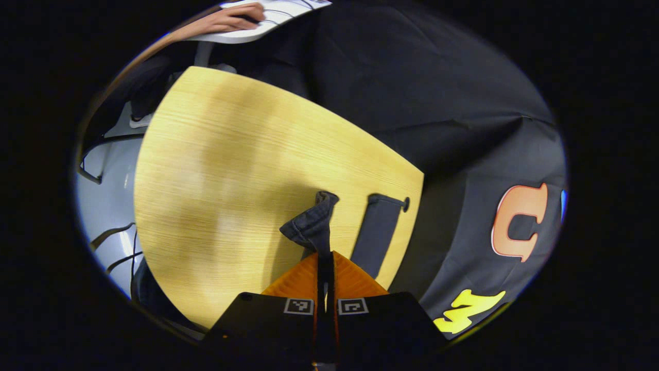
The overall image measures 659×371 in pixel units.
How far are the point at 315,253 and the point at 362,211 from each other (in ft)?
0.74

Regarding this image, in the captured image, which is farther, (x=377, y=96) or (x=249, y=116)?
(x=377, y=96)

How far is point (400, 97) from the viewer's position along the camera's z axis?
20.04 inches

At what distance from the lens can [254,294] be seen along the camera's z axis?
0.214 ft

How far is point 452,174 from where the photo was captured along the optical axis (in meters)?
0.49

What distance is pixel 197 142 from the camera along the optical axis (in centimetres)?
14.2

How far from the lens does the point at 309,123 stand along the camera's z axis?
0.773 feet

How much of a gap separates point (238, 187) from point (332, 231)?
18.9cm

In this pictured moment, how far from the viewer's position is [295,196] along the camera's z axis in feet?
0.79

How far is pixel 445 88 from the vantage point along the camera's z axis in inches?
13.84

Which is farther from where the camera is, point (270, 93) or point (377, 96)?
point (377, 96)

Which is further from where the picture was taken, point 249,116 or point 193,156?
point 249,116

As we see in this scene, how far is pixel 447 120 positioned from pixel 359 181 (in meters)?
0.52

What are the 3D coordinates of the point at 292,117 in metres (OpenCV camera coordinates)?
(-0.053, -0.118, 0.217)

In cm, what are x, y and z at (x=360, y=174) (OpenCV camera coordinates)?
(6.3, -3.2, 32.6)

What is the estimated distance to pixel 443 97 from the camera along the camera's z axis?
39.1 centimetres

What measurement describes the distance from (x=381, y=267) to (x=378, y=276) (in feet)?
0.18
